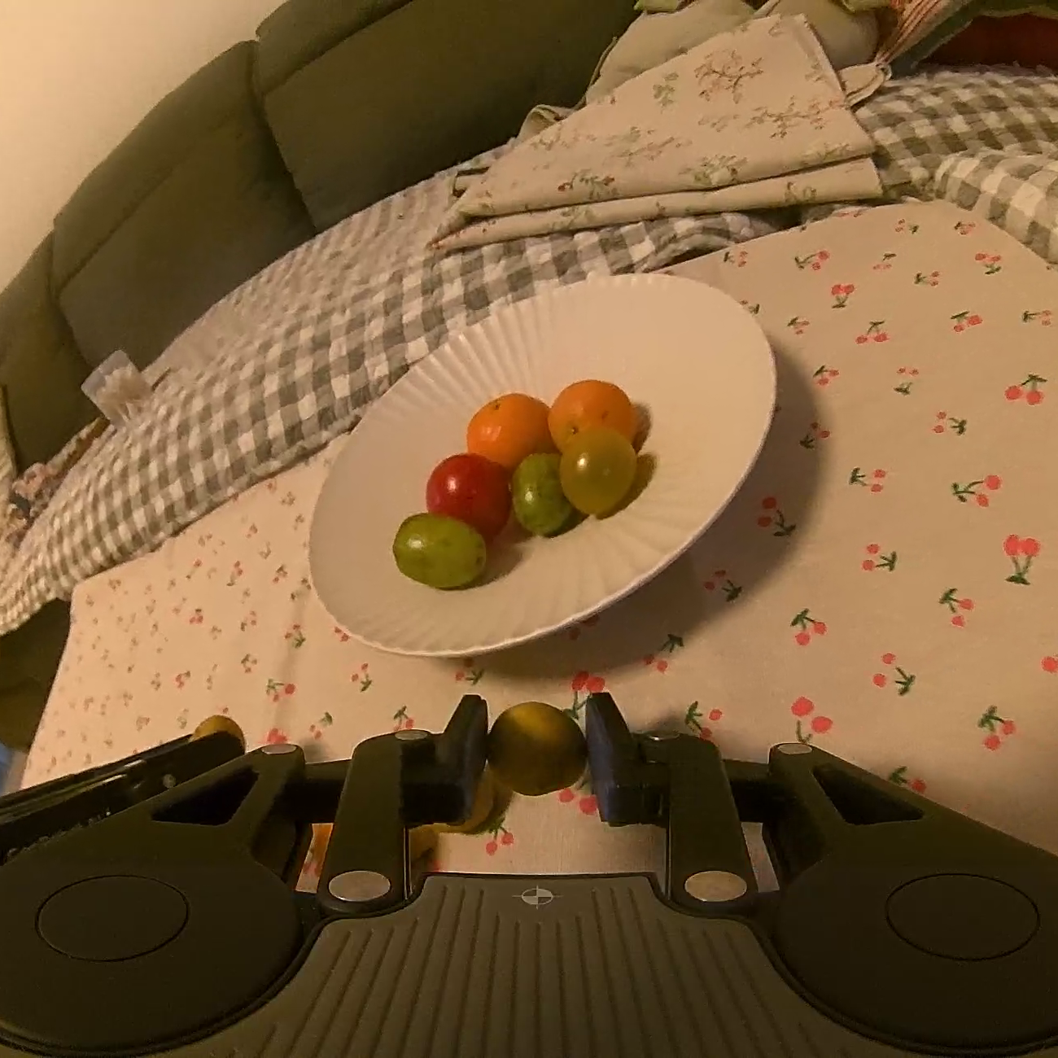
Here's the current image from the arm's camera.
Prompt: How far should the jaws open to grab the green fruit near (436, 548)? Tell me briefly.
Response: Maybe 3.6 centimeters.

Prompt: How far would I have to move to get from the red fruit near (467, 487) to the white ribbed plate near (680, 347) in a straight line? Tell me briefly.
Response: It comes to 11.1 centimeters.

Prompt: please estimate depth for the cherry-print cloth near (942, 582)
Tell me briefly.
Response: Its depth is about 16.0 centimeters.

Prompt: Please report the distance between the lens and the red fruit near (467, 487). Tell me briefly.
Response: Its depth is about 24.0 centimeters.

